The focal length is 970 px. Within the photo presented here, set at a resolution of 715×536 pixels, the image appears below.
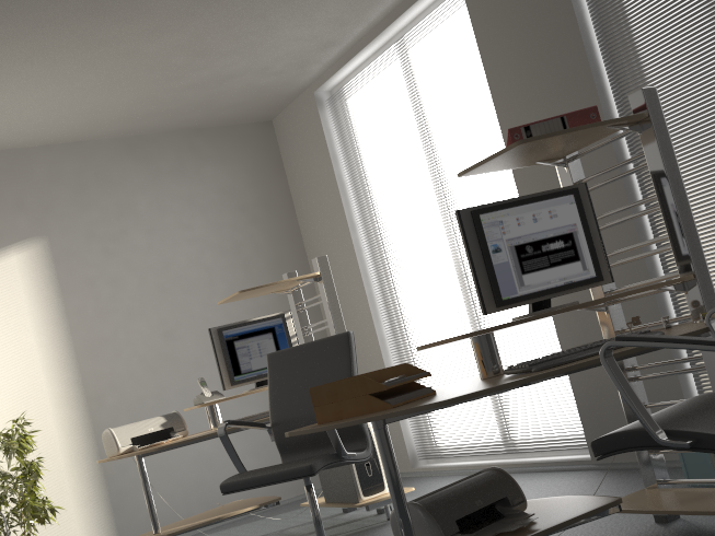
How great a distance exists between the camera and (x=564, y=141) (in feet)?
11.2

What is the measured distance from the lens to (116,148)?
290 inches

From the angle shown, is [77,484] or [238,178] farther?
[238,178]

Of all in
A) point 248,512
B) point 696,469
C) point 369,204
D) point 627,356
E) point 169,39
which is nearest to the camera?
point 627,356

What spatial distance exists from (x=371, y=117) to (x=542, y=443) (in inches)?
101

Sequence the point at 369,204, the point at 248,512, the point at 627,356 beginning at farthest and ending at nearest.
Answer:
the point at 369,204 > the point at 248,512 > the point at 627,356

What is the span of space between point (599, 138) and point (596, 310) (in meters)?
0.65

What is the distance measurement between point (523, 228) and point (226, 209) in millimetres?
4578

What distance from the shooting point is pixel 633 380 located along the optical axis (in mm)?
3697

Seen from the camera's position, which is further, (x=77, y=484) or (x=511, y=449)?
(x=77, y=484)

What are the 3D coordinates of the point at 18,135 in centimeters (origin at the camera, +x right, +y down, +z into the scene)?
(-232, -91, 675)

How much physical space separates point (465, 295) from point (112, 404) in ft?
8.70

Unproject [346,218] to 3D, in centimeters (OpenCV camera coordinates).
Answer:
(-8, -37, 720)

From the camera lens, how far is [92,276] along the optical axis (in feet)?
23.3

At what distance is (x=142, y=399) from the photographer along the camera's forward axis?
23.2ft

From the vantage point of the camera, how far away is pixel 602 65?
4801mm

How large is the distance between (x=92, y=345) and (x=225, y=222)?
1.40 metres

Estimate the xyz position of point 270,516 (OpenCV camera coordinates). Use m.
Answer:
(-0.61, 1.76, 6.86)

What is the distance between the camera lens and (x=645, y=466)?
3.68m

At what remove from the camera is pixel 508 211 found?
3.37 m

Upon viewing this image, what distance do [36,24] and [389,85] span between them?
2.33 m

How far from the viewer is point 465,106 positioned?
5998 mm

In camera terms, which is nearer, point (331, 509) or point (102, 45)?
point (102, 45)
